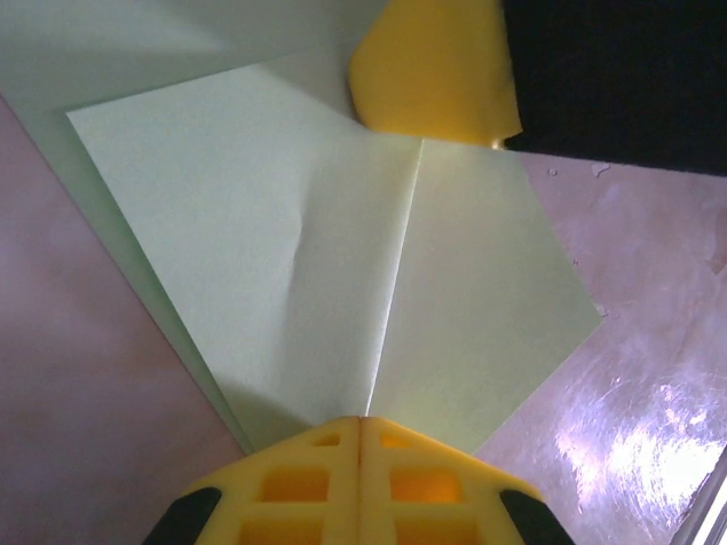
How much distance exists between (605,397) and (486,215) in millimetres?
78

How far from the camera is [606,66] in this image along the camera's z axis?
0.063m

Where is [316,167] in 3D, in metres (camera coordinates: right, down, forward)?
(-0.010, -0.022, 0.093)

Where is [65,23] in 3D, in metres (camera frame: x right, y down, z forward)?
(-0.047, -0.039, 0.070)

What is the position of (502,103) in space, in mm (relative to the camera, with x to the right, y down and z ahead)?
(21, -26, 69)

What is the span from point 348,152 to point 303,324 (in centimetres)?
3.8

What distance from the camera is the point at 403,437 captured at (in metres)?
0.081

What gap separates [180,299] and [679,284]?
183mm

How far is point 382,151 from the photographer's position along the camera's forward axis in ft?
0.334

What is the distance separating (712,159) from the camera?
0.206ft

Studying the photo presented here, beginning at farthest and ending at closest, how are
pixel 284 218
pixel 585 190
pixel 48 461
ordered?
pixel 585 190
pixel 284 218
pixel 48 461

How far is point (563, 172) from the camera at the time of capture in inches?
5.42

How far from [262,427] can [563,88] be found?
0.077 m

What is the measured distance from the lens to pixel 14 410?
65mm

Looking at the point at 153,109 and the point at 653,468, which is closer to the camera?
the point at 153,109

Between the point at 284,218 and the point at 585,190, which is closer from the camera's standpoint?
the point at 284,218

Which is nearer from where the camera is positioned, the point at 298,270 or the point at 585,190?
the point at 298,270

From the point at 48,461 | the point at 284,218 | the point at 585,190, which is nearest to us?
the point at 48,461

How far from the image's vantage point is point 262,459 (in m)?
0.072

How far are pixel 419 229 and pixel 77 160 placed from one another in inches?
2.75

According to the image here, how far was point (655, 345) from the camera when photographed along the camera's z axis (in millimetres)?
165

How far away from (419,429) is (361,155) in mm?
65

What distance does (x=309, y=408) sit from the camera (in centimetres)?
9.1
